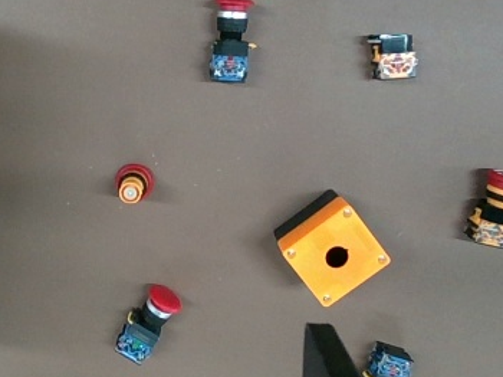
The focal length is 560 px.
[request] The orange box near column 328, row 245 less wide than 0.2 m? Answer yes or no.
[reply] yes
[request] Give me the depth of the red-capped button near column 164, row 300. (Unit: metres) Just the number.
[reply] 0.573
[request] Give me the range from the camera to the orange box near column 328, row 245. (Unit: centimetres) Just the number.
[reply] 52.0
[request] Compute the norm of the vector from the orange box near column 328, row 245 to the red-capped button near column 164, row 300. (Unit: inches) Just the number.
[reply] 6.9
